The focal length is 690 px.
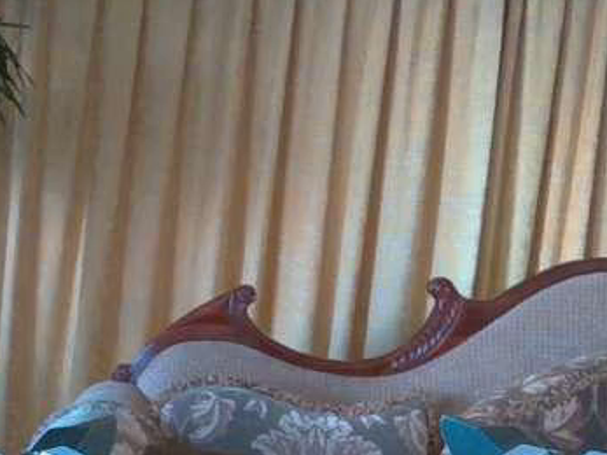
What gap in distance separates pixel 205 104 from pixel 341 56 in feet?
1.67

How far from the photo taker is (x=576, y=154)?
2.61m

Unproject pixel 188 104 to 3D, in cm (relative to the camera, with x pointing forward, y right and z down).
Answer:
(245.2, -41.1, -43.6)

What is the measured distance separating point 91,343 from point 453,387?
1.29m

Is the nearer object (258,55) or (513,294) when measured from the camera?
(513,294)

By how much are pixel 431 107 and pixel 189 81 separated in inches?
33.87

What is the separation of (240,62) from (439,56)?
0.71 m

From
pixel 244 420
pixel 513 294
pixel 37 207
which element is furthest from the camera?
pixel 37 207

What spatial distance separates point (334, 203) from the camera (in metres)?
2.49

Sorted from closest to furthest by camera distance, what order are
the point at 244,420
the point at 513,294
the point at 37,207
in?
1. the point at 244,420
2. the point at 513,294
3. the point at 37,207

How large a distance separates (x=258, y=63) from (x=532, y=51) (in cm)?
98.5

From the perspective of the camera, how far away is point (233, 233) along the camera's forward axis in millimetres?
2465

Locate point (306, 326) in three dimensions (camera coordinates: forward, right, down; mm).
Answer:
(2472, 11, 356)

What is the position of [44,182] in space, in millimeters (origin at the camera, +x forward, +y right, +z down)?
(2409, -924, -160)

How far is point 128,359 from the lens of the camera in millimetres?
2433

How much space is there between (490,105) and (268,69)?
790 millimetres

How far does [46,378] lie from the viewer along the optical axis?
242.0 centimetres

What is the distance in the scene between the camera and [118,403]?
1.63m

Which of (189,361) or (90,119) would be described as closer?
(189,361)

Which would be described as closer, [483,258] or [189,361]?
[189,361]

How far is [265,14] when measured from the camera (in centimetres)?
247.6

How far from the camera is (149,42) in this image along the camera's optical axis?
8.005 feet

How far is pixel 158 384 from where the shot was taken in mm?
1812
